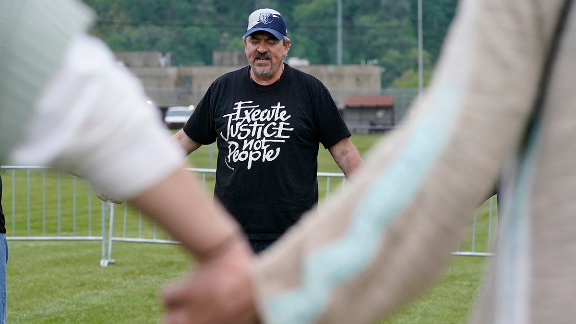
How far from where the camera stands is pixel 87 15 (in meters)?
1.12

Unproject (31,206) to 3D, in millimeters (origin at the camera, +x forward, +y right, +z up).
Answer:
(15258, -5048, -869)

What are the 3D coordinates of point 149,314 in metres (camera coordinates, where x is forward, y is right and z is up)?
(7.02, -1.26, -1.38)

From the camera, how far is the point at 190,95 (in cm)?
6419

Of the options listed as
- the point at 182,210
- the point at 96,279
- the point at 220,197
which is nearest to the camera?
the point at 182,210

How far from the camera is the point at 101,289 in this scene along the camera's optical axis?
7992mm

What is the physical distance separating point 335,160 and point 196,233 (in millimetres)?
4363

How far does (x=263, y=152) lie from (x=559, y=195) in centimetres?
426

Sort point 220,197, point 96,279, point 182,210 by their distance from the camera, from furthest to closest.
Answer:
1. point 96,279
2. point 220,197
3. point 182,210

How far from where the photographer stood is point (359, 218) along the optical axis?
92 centimetres

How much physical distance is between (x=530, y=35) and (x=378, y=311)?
37 cm

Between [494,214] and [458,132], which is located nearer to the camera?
[458,132]

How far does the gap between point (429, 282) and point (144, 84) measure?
2981 inches

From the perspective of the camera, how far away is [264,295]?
978mm

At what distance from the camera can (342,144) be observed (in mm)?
5305

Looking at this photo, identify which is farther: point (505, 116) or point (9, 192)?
point (9, 192)

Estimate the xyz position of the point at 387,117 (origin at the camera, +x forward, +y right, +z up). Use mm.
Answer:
(54188, 6960, 3086)

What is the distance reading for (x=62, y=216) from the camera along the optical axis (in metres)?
14.3

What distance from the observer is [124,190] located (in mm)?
1051

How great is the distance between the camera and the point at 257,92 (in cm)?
530

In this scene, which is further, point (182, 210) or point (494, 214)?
point (494, 214)

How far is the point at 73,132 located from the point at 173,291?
258 millimetres

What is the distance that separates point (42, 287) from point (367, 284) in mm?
7662
